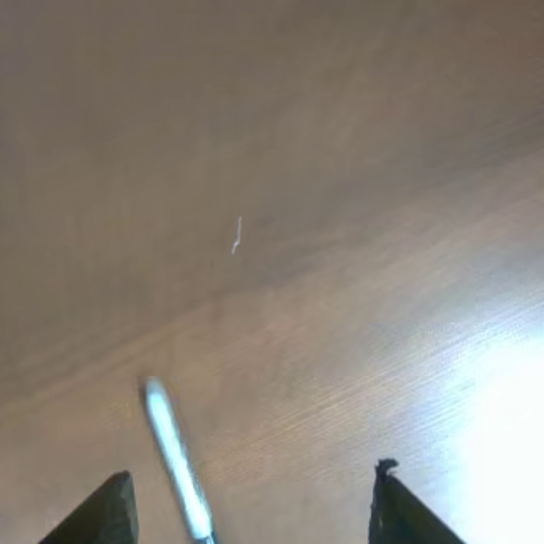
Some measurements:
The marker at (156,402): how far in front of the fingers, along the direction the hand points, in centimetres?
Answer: 19 centimetres
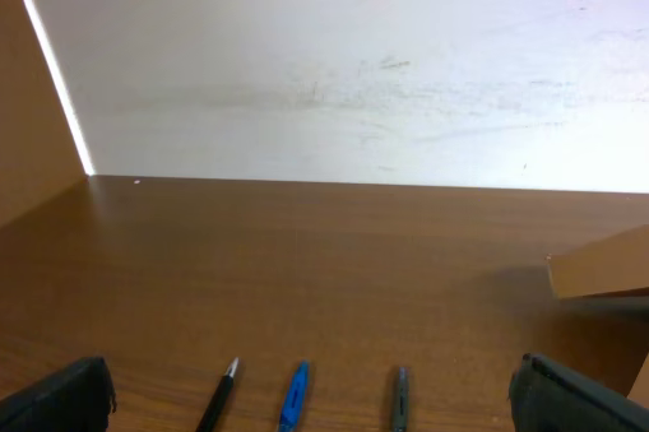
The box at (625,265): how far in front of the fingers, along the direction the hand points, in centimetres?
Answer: 17 centimetres
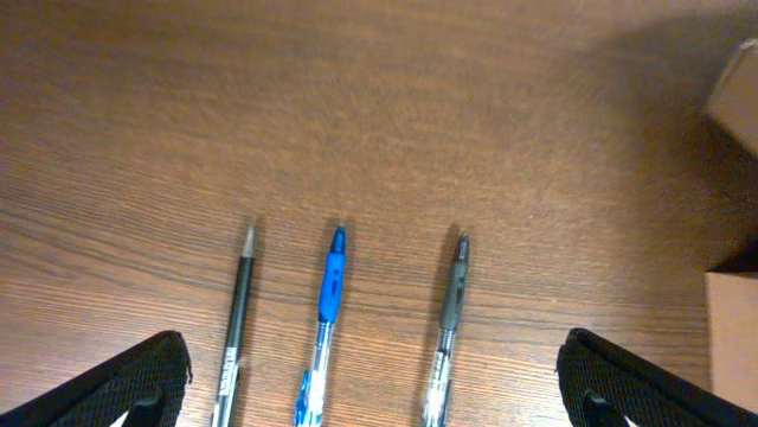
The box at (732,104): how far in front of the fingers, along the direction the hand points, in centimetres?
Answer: 14 centimetres
